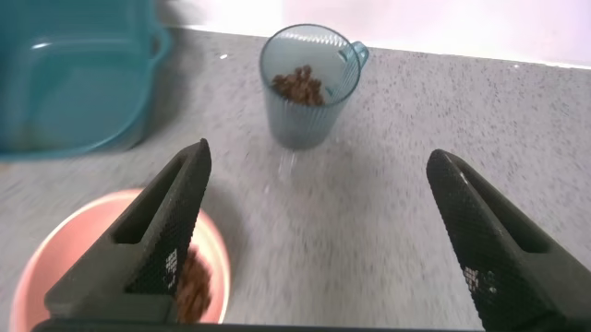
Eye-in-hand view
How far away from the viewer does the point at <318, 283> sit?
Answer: I'd estimate 29.3 centimetres.
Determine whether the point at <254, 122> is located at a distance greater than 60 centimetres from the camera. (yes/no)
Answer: no
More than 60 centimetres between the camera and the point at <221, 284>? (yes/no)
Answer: no
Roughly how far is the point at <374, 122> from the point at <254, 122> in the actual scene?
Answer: Roughly 14.1 centimetres.
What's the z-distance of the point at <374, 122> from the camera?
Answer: The camera is 35.5 centimetres from the point at <374, 122>.
